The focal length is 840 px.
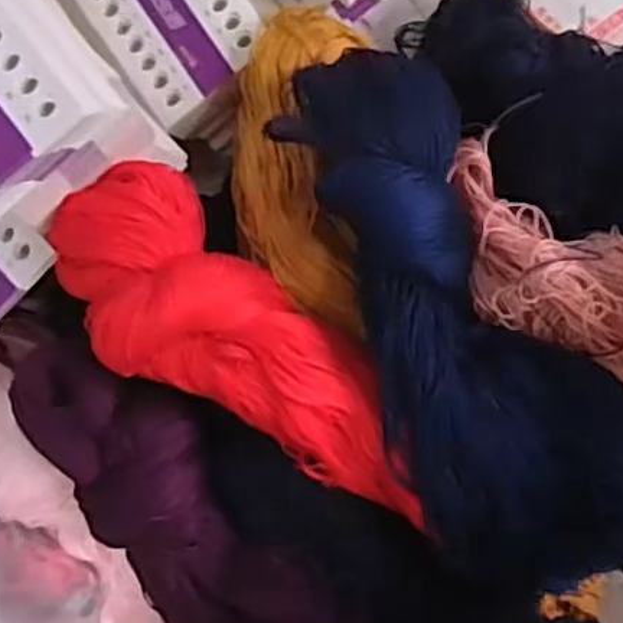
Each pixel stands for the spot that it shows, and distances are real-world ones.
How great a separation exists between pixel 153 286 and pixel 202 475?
117 millimetres

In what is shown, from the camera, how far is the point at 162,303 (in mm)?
442

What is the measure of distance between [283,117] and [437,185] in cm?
9.5

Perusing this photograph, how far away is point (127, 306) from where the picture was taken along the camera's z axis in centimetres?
44.9

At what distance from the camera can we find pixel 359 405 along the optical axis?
1.522ft

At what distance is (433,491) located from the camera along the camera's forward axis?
17.47 inches

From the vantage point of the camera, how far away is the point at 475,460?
1.443ft

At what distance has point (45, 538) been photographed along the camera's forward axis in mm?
532

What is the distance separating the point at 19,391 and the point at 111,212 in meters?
0.12

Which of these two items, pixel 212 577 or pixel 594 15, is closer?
pixel 212 577

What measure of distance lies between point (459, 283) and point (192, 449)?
179 millimetres

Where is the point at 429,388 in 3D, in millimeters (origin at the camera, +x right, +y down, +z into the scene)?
(63, 42, 439)

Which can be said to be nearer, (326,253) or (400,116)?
(400,116)

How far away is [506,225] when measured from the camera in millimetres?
464

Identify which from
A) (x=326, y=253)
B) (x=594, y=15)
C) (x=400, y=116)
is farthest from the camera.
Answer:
(x=594, y=15)

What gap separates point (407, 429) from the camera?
44.3cm

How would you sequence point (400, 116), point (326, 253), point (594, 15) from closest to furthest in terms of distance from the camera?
1. point (400, 116)
2. point (326, 253)
3. point (594, 15)

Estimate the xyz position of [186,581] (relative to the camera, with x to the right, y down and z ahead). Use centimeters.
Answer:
(-7.2, 16.1, 50.1)

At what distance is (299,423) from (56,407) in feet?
0.45

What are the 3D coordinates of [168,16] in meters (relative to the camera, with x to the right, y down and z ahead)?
(-0.082, -0.174, 0.533)

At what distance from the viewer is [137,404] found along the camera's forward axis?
1.620ft

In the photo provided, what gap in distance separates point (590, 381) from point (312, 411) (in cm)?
16.6
